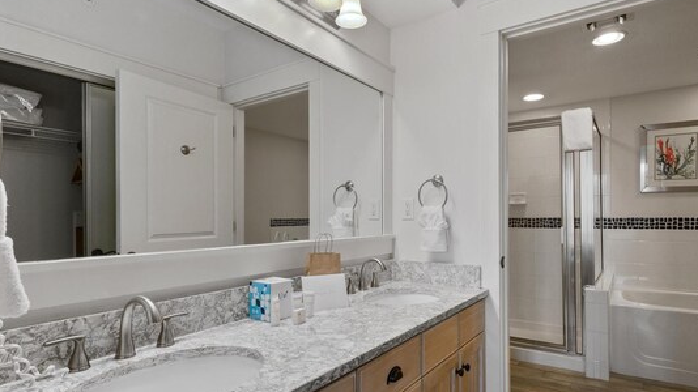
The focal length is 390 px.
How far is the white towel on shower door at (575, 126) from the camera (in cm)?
287.5
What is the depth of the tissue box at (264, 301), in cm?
133.2
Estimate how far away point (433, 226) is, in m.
2.004
